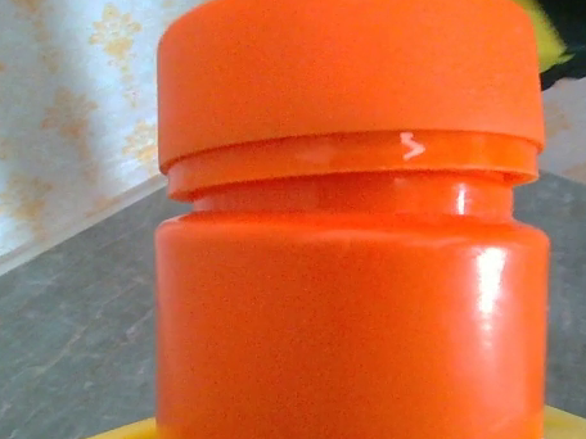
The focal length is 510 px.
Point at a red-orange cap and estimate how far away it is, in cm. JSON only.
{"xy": [341, 53], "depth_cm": 4.9}
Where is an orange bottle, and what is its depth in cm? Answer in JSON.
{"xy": [352, 281], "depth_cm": 4.9}
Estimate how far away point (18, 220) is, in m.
0.50
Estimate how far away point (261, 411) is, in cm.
5.2
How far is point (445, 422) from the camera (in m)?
0.05
